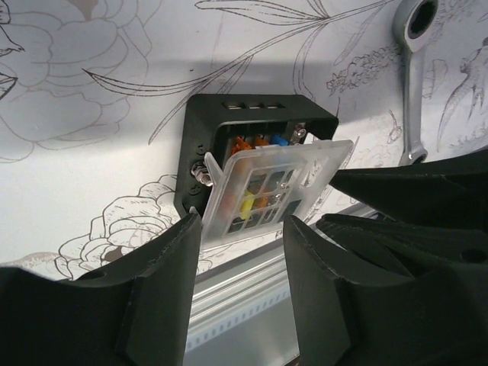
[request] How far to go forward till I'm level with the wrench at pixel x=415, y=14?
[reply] 12.9 cm.
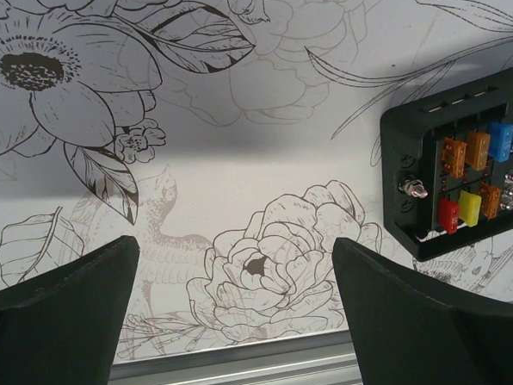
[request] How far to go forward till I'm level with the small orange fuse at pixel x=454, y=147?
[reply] 4.2 cm.
